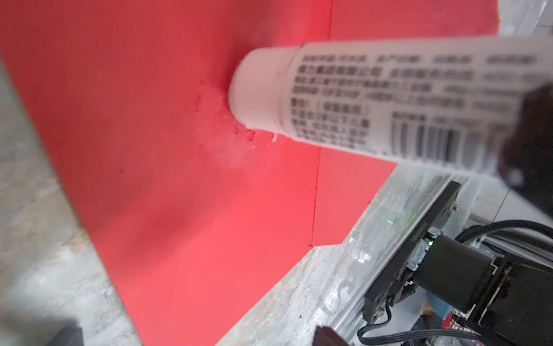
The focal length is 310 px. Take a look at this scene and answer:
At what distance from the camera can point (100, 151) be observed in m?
0.068

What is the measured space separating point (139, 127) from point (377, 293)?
13.57 inches

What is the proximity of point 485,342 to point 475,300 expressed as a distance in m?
0.042

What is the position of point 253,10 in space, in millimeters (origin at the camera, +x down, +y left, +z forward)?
(-44, 8, 90)

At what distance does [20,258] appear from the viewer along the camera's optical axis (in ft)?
0.205

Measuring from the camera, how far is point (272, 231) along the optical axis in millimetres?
151

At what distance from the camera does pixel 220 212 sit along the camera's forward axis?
4.50 inches

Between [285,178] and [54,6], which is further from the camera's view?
[285,178]

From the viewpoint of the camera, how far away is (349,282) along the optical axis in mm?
301

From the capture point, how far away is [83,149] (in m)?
0.065

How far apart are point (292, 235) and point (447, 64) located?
0.388 ft

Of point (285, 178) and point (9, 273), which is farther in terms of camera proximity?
point (285, 178)

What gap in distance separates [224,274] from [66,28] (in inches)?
4.24

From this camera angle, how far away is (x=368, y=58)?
0.073m

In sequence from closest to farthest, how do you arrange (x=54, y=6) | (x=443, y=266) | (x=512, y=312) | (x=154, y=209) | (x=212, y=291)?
(x=54, y=6) < (x=154, y=209) < (x=212, y=291) < (x=512, y=312) < (x=443, y=266)

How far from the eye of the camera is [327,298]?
0.272 metres

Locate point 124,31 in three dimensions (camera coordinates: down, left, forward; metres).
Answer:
(-0.030, 0.035, 0.063)

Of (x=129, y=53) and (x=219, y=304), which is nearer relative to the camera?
(x=129, y=53)

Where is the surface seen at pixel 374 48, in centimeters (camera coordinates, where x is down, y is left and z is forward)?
(-2.5, -2.0, 7.4)

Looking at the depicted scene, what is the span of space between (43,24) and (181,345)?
12.7 cm

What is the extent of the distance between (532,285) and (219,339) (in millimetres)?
322

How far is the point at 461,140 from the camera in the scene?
63 millimetres

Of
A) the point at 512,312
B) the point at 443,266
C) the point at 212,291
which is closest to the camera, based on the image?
the point at 212,291
